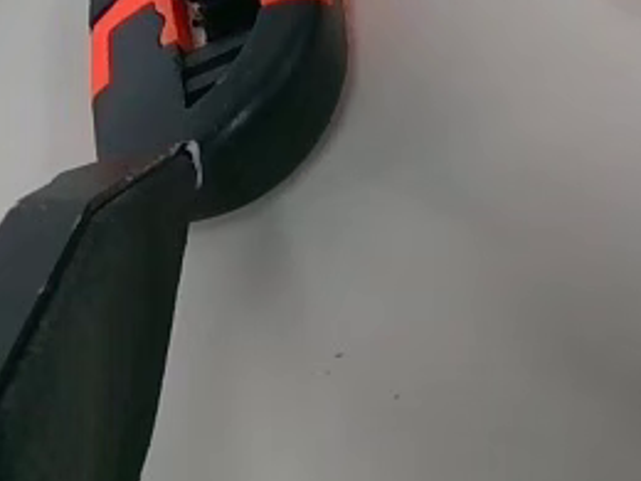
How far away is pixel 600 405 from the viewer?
0.326 feet

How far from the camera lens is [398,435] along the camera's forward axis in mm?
106

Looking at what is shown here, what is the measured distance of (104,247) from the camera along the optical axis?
0.258ft

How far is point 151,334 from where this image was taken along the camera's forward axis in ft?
0.306

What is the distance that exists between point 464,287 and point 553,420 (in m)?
0.018

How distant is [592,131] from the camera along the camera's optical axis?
11.1 centimetres

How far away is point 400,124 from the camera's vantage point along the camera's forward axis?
12.1cm

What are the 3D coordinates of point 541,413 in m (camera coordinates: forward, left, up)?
(0.101, -0.023, -0.018)

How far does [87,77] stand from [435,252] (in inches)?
2.40

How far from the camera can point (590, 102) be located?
4.44 inches

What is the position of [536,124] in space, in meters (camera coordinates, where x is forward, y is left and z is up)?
(0.114, -0.026, 0.014)

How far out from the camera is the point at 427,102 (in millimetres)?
121

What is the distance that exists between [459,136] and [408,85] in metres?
0.011

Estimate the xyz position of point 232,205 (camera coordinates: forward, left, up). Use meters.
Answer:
(0.125, 0.011, 0.004)

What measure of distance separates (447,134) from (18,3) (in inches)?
3.06

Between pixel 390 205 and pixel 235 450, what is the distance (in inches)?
1.28

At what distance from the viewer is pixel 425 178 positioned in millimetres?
117

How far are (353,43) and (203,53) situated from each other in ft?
0.065
